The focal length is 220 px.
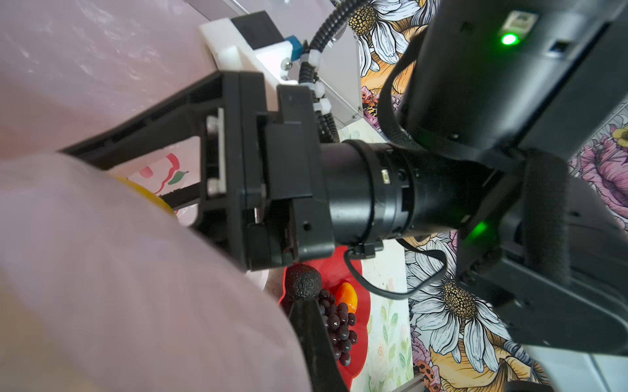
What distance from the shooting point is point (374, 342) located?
0.524 metres

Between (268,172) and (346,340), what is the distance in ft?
1.124

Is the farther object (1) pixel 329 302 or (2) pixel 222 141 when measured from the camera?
(1) pixel 329 302

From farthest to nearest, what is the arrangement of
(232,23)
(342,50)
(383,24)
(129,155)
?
1. (383,24)
2. (342,50)
3. (232,23)
4. (129,155)

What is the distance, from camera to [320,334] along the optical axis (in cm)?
7.5

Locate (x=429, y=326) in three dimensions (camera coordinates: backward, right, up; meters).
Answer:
(-0.699, 0.385, -0.407)

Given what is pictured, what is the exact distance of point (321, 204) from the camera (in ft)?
0.266

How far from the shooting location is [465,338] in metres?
0.636

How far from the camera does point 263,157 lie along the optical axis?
0.282 ft

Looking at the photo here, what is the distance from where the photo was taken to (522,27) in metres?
0.064

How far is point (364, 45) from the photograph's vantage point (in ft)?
1.892

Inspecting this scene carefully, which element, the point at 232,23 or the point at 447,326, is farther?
the point at 447,326

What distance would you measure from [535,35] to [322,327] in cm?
10.8

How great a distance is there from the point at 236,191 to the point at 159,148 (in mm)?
46

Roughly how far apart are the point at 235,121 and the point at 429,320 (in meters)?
0.854

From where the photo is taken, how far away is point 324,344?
0.070 m

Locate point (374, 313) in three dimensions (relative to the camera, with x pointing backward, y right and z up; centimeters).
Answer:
(-54.7, 16.5, -28.7)
